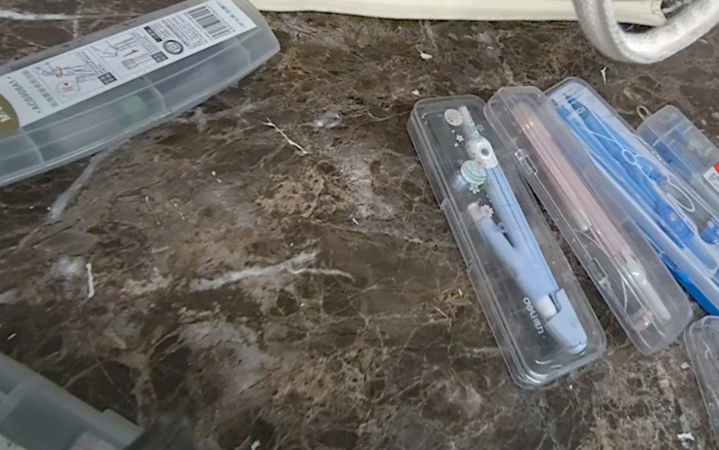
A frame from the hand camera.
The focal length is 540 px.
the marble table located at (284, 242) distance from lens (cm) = 23.7
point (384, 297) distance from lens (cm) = 23.3
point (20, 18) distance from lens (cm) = 26.4
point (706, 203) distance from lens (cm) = 28.4
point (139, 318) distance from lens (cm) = 21.3
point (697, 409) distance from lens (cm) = 23.9
